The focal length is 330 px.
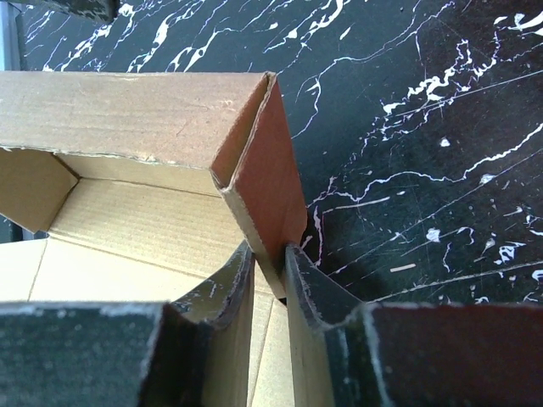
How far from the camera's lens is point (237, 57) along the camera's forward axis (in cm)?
25.2

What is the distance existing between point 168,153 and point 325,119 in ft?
0.417

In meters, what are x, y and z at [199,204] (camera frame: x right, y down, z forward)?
(-0.044, -0.001, 0.195)

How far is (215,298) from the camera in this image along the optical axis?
83 millimetres

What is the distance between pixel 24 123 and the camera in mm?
126

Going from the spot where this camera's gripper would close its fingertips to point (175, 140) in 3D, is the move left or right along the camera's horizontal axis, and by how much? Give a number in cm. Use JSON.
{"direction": "left", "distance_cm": 2.9}

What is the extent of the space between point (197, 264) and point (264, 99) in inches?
4.17

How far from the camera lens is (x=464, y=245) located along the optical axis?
0.497 ft

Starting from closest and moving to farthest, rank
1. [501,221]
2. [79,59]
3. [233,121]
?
[233,121] → [501,221] → [79,59]

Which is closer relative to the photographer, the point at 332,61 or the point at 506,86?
the point at 506,86

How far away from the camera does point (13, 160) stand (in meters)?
0.193

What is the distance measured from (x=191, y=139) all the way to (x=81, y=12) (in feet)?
0.264

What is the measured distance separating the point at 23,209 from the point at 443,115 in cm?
25.0

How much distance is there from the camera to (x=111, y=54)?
33.1cm

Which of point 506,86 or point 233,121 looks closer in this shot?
point 233,121

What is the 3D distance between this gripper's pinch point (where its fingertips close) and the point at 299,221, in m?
0.024

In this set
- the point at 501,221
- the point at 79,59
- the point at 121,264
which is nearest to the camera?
the point at 501,221

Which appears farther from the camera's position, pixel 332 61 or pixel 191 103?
pixel 332 61

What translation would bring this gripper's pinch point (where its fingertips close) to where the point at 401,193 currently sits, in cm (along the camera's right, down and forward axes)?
(6.7, -2.6, 2.1)

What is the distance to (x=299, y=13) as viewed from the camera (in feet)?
0.783

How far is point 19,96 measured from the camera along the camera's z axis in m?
0.141

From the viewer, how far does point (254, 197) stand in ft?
0.348

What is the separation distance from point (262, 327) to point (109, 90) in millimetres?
127

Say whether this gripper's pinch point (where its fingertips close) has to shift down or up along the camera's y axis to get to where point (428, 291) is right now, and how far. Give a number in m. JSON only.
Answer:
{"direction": "down", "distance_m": 0.019}

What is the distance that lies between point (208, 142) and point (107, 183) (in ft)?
0.504

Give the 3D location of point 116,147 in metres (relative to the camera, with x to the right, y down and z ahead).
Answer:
(-0.051, -0.019, 0.106)

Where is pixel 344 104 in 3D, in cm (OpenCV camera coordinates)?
(4.2, -6.2, 20.0)
